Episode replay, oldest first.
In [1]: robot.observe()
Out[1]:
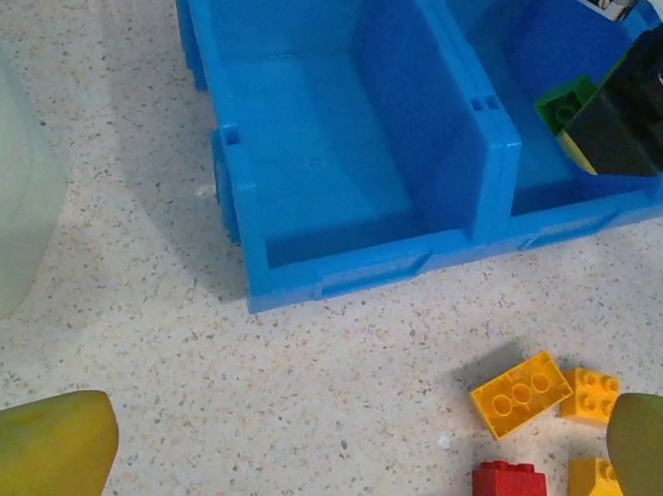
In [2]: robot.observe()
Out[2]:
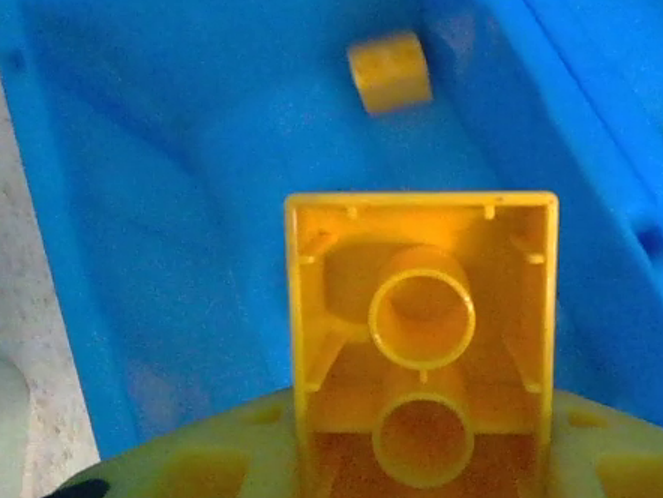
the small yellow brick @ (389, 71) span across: 1.3 inches
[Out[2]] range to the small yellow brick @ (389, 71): 10.2 inches
